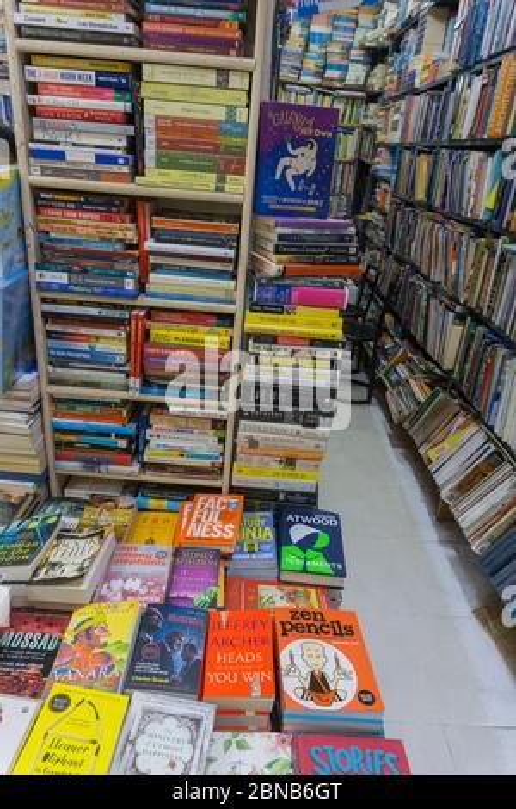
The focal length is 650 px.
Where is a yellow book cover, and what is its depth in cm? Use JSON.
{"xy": [74, 734], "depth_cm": 92.1}
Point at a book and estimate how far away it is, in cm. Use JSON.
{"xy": [325, 673], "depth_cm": 105.8}
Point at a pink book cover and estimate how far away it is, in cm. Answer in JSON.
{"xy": [348, 756], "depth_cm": 94.6}
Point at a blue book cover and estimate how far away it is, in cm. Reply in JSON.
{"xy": [294, 160], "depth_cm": 129.9}
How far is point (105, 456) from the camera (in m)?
1.549
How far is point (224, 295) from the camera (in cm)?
138.1
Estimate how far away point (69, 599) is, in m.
1.180
